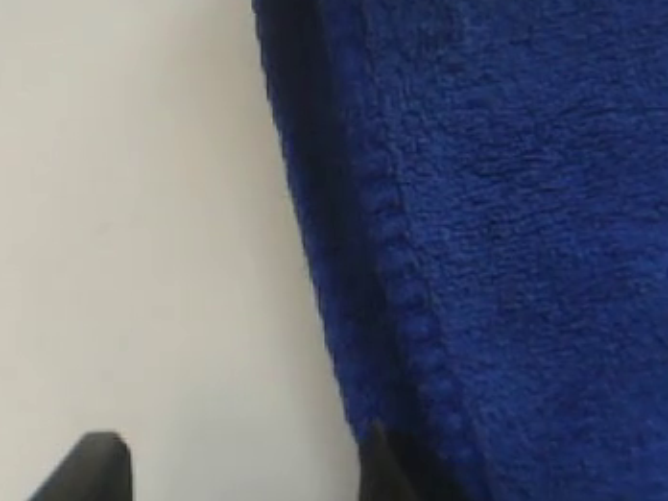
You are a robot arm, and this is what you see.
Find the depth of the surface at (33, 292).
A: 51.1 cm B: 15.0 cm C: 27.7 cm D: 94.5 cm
B

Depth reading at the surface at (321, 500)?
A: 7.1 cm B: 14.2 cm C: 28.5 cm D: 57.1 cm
B

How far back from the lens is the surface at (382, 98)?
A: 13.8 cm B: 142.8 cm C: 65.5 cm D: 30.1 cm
A

